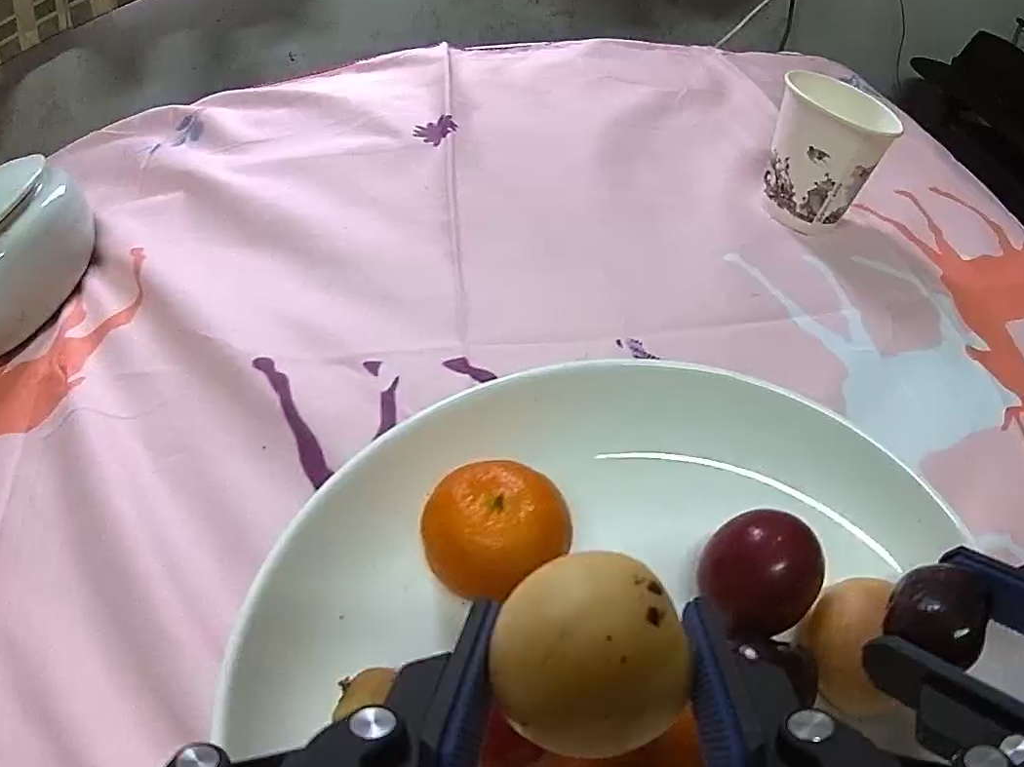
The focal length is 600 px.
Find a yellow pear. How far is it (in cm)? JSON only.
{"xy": [591, 654], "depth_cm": 9.1}
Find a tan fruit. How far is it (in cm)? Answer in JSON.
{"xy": [845, 640], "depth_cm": 16.2}
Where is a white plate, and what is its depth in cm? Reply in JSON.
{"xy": [668, 416], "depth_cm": 21.0}
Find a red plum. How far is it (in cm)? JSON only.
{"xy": [763, 559], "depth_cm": 16.6}
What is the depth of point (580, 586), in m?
0.097
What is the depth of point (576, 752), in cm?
9.8
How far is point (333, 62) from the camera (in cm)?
73.2
